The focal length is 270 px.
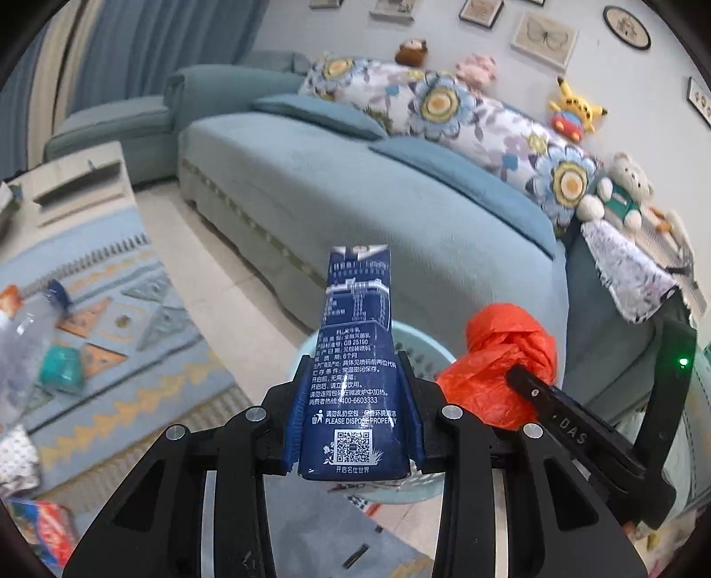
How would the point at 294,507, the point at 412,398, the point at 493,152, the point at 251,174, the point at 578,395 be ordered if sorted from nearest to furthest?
the point at 412,398
the point at 294,507
the point at 578,395
the point at 251,174
the point at 493,152

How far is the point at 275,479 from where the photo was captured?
16.4 cm

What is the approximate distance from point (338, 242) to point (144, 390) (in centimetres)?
46.9

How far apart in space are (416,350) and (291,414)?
377 mm

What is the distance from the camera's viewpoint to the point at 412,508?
48.1cm

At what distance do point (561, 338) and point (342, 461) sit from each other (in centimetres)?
52.9

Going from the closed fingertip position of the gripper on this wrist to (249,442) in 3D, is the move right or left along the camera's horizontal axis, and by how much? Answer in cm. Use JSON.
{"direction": "left", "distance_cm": 2.9}

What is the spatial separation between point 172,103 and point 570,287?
1801 millimetres

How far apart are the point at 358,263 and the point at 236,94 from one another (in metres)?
1.338

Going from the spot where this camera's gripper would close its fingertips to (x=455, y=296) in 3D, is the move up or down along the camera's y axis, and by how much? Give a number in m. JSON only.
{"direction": "up", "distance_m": 0.029}

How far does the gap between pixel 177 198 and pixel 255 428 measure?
4.633 feet

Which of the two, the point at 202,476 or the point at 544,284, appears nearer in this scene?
the point at 202,476

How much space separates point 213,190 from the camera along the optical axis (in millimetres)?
840

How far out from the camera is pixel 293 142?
723 millimetres

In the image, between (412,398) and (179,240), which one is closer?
(412,398)

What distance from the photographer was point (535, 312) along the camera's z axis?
428mm

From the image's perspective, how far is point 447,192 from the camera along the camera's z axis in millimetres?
699

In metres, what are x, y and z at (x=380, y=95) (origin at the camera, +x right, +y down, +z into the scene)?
(0.104, -0.833, 0.931)

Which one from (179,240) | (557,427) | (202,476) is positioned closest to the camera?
(202,476)

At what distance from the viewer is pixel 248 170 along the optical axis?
67.8cm

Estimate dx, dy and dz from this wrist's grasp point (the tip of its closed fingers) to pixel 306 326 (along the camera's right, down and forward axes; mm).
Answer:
(-144, 62, 662)

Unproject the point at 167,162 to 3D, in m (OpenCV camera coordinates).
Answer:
(-0.983, -0.683, 1.058)

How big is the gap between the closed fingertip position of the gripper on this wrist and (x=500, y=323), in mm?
147

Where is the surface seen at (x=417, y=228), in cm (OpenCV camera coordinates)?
(12.1, -12.8, 51.5)

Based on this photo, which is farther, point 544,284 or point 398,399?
point 544,284

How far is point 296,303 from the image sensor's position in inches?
29.60

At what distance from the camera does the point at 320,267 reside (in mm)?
638
